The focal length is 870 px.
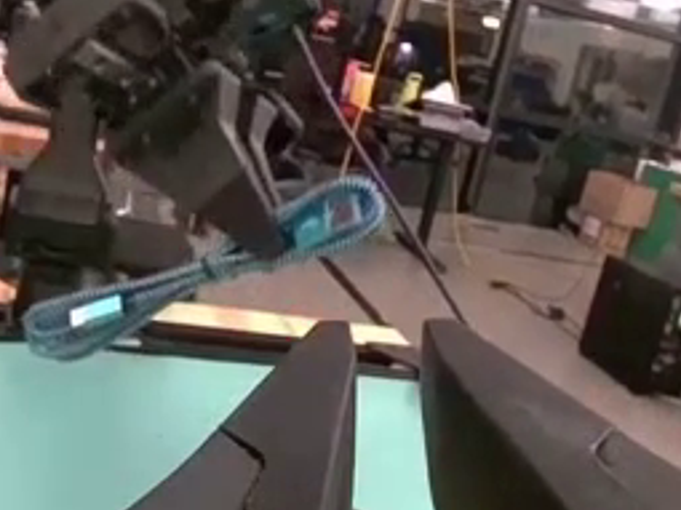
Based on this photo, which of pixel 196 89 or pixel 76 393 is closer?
pixel 196 89

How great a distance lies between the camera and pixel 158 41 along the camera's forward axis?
33.7 cm

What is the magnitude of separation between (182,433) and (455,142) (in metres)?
4.129

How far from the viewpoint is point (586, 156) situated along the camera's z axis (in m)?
5.318

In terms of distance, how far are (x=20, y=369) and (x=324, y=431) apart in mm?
675

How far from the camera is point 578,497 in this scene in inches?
2.53

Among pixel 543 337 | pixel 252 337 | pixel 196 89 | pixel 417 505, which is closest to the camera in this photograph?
pixel 196 89

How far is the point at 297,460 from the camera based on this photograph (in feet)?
0.232

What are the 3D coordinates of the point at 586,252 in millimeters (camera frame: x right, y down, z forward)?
(1523, -22, 5417)

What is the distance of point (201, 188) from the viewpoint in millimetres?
345

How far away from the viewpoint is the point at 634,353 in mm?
3467

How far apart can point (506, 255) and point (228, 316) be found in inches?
163.80

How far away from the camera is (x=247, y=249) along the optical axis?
0.345 meters

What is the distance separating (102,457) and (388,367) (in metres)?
0.336

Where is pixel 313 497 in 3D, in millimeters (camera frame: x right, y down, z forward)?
(-2, 18, 66)

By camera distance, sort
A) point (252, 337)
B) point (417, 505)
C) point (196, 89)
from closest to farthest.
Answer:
1. point (196, 89)
2. point (417, 505)
3. point (252, 337)

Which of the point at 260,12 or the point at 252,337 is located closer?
the point at 260,12

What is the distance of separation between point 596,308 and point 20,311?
3.177m

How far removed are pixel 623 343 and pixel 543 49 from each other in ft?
7.303

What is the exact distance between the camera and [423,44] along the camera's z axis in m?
4.917

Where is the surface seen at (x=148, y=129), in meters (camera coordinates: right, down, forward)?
(-0.078, -0.051, 0.349)

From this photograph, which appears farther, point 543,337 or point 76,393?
point 543,337

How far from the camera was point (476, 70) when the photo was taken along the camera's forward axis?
16.552 feet
